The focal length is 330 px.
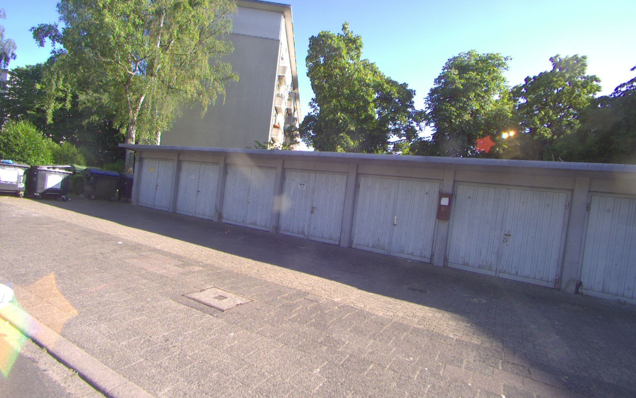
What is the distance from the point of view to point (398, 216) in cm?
958

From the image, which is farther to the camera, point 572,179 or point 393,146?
point 393,146

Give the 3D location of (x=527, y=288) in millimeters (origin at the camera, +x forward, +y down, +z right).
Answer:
(7478, 1773, 4755)

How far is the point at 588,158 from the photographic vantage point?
1547cm

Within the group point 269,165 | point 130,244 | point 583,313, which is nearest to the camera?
point 583,313

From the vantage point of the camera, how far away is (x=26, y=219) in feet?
28.0

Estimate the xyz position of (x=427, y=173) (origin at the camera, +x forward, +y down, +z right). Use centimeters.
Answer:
(911, -91, 302)

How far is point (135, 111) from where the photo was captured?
20.1m

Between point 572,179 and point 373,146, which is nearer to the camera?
point 572,179

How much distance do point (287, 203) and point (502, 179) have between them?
21.8 feet

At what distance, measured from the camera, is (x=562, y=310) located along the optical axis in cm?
610

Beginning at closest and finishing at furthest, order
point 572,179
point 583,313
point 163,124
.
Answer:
point 583,313 → point 572,179 → point 163,124

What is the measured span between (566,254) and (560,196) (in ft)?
4.24

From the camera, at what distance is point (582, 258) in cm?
749

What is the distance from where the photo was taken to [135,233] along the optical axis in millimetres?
8357

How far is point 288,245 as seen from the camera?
31.5ft

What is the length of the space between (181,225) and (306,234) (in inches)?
172

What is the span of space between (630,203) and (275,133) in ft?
82.9

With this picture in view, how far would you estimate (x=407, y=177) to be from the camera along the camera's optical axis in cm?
950

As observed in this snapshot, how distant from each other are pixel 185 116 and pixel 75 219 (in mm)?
19978

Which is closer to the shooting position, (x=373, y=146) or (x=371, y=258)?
(x=371, y=258)

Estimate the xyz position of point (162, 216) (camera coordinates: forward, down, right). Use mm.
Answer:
(12905, 330, -6215)

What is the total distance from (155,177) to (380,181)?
10977 mm
